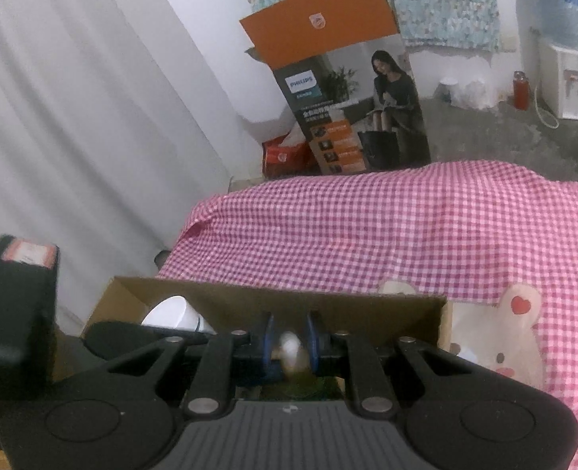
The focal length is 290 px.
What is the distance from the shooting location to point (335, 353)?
93 mm

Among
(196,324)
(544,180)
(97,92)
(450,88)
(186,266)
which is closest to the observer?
(196,324)

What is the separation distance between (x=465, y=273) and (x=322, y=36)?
80.3 centimetres

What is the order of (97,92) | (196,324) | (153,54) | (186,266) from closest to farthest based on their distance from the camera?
(196,324)
(186,266)
(97,92)
(153,54)

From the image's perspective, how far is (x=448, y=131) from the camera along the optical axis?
3.529 feet

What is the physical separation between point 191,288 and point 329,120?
0.896 meters

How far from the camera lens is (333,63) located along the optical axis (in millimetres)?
808

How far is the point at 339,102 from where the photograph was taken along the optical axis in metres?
0.907

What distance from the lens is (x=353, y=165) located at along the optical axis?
1081mm

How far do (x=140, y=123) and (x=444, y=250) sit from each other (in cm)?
120.0

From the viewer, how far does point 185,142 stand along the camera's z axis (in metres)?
1.240

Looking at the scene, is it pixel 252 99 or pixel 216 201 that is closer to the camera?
pixel 216 201

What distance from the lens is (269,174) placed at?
4.457 ft

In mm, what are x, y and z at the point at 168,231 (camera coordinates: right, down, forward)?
(-546, -22, 1290)

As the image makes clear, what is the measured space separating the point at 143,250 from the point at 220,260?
1005 mm

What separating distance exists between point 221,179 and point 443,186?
4.190 feet

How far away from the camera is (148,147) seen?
1.117 meters

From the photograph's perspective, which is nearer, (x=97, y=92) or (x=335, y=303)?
(x=335, y=303)

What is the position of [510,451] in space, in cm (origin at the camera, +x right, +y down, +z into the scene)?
(4.1, 3.9, 3.3)

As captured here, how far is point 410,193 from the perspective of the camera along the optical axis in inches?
11.88

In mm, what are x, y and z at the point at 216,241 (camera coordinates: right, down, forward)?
(-103, 9, 420)

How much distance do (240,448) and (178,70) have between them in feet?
4.563

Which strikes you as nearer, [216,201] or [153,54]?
[216,201]
